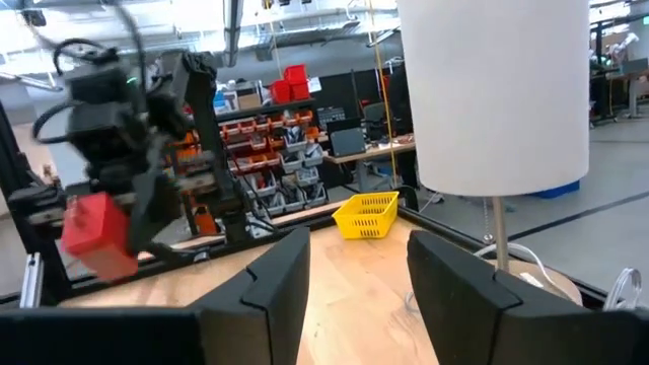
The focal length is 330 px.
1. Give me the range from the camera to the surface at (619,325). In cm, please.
3.6
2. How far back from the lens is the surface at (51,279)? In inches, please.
24.5
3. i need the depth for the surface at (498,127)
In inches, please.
10.4
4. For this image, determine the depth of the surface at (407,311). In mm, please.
413
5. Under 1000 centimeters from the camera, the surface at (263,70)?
Yes
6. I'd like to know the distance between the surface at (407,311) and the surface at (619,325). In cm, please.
41.0
